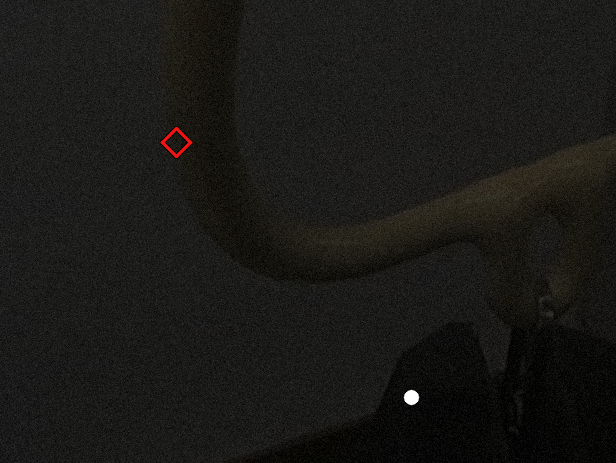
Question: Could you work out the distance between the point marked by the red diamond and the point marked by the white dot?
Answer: It comes to 1.1in.

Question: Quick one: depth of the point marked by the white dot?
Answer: I'd say 3.2in.

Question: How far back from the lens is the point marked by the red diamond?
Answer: Approximately 3.1in.

